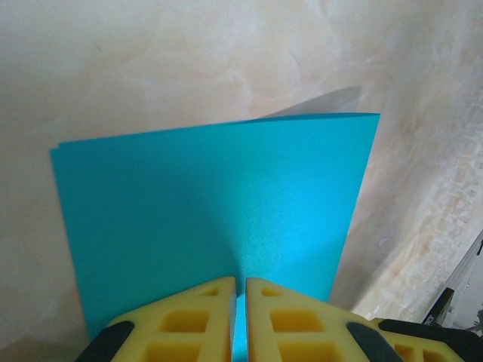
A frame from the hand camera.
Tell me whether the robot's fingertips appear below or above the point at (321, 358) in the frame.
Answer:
above
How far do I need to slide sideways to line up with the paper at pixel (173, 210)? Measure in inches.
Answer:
left: 0.6
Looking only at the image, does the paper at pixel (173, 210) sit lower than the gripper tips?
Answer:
no
